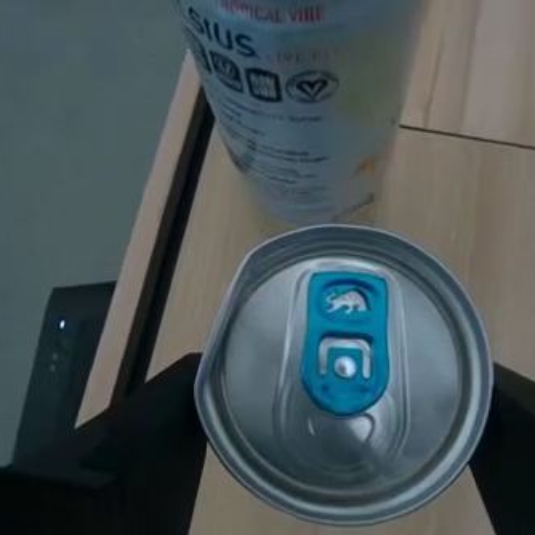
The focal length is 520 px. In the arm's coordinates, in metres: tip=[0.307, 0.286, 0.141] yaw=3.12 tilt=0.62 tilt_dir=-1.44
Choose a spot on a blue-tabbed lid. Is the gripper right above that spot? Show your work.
Blue-tabbed lid: at (345, 362)
Where the gripper would land: (347, 383)
Error right in the image: about 0.000 m
Error up in the image: about 0.001 m
Image right, in the arm's axes = (cos(yaw), sin(yaw)) = (cos(3.12), sin(3.12)) = (-1.000, 0.022)
Image up, in the arm's axes = (-sin(yaw), cos(yaw)) = (-0.022, -1.000)
Move = error right * image right + error up * image up = 0.000 * (-1.000, 0.022) + 0.001 * (-0.022, -1.000) = (0.000, -0.001) m
Goal = tip + move = (0.307, 0.286) + (0.000, -0.001) = (0.307, 0.285) m
Length of the move = sqrt(0.000^2 + (-0.001)^2) = 0.001 m
Lined up (within 0.02 m)? 0.001 < 0.02, so yes
